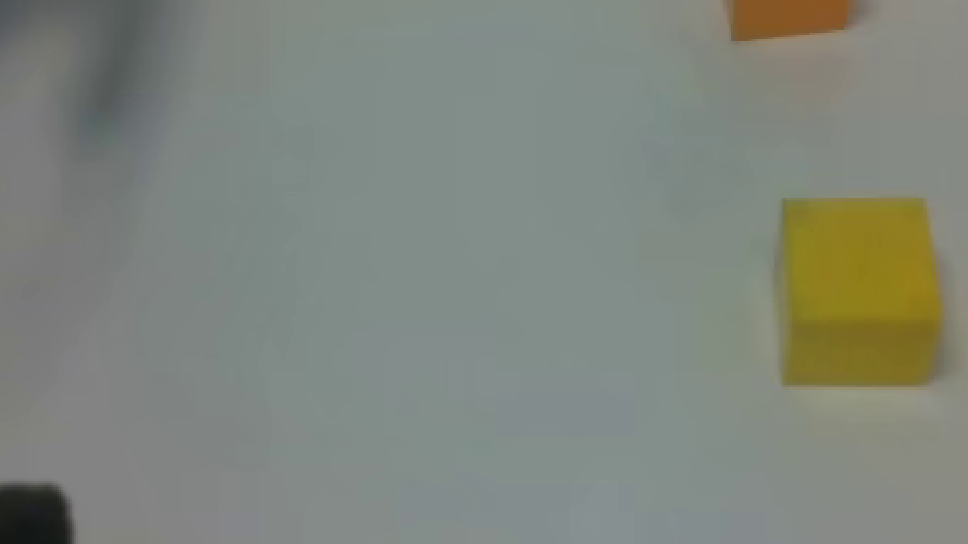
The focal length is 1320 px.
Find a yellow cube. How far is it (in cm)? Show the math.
Pixel: (855, 275)
Edge pixels: (861, 201), (861, 384)
Span in the image = 384 - 201 = 183 px
Physical span: about 4.9 cm
Depth = focal length * physical span / span in the image = 1320 * 4.9 / 183 = 35.3 cm
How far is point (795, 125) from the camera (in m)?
0.424
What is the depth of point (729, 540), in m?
0.340
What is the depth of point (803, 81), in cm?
43.4
